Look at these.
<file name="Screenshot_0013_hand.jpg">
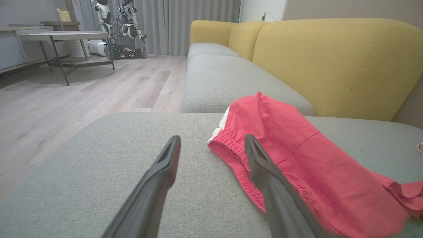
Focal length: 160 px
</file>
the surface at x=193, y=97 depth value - 64.4 cm
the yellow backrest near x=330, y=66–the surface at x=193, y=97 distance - 57.9 cm
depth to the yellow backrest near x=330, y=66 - 64.7 cm
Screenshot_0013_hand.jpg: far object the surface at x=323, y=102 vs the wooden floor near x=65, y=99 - the wooden floor near x=65, y=99
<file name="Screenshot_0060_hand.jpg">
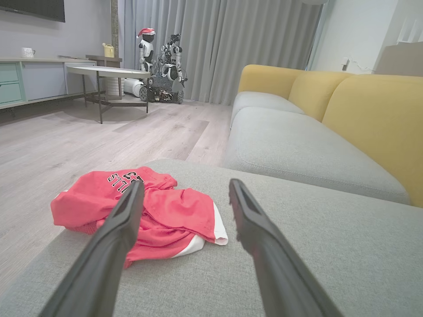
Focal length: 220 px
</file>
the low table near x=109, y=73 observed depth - 184.2 cm
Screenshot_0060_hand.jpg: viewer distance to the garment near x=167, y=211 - 32.7 cm
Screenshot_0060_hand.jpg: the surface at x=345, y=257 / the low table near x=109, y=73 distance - 208.4 cm
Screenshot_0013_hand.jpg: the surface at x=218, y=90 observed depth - 66.9 cm
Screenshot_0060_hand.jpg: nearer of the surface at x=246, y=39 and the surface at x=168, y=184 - the surface at x=168, y=184
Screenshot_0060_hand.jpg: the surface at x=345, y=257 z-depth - 31.8 cm
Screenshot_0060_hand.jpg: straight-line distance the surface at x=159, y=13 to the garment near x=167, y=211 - 414.4 cm
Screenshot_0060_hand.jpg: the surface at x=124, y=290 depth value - 22.4 cm
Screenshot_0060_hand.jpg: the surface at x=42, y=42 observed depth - 209.1 cm
